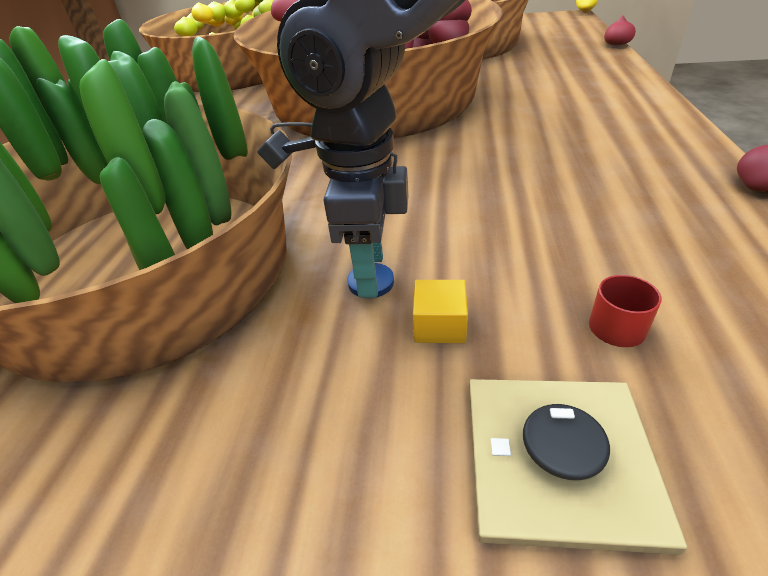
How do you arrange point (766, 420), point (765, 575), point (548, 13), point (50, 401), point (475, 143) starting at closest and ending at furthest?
point (765, 575) → point (766, 420) → point (50, 401) → point (475, 143) → point (548, 13)

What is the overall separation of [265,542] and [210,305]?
0.212 meters

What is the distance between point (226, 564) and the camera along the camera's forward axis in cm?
32.3

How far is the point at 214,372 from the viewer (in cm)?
45.2

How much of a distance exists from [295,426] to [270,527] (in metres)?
0.082

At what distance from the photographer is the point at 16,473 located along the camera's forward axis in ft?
1.268

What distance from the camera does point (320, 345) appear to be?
468 mm

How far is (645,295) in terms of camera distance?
1.459 ft

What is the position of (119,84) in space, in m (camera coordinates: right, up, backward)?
(-0.203, 0.156, -0.365)

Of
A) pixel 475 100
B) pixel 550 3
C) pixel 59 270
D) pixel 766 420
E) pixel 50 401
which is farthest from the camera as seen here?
pixel 550 3

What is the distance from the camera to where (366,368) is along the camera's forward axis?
1.451ft

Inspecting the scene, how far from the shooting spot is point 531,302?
49.2 centimetres

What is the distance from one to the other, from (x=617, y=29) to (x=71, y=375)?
4.063 feet

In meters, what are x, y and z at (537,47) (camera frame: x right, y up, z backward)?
(0.373, 0.585, -1.156)

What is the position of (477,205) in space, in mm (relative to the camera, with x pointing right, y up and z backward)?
(126, 111, -640)

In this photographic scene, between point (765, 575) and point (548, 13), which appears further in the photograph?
point (548, 13)

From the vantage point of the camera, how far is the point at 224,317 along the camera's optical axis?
18.41 inches

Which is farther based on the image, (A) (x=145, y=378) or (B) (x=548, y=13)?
(B) (x=548, y=13)

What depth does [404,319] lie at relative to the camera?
487mm

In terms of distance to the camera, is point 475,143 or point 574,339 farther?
point 475,143

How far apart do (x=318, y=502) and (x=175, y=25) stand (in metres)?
1.162

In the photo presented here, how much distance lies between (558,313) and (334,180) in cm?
25.6

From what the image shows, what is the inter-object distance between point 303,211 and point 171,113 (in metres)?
0.269
